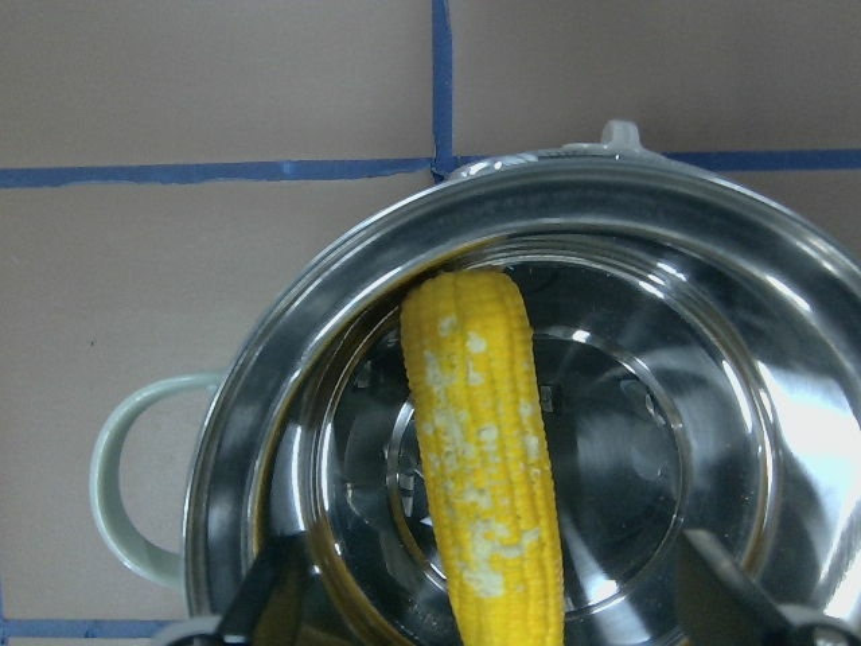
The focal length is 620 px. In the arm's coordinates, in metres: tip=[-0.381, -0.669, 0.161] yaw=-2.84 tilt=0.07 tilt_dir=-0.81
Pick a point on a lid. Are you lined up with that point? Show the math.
Lid: at (694, 315)
Going straight down, the gripper lands at: (474, 475)
Gap right in the image ≈ 0.091 m
Gap up in the image ≈ 0.057 m
Image right, in the arm's axes = (cos(yaw), sin(yaw)) = (cos(-2.84), sin(-2.84)) = (-0.955, -0.297)
Image up, in the arm's axes = (-sin(yaw), cos(yaw)) = (0.297, -0.955)
Move = gap right · image right + gap up · image up = 0.091 · (-0.955, -0.297) + 0.057 · (0.297, -0.955) = (-0.070, -0.081) m
New position = tip + move = (-0.381, -0.669) + (-0.070, -0.081) = (-0.451, -0.750) m
Length of the move = √((-0.070)² + (-0.081)²) = 0.107 m
Lined up (within 0.02 m)? 0.107 ≥ 0.02, so no
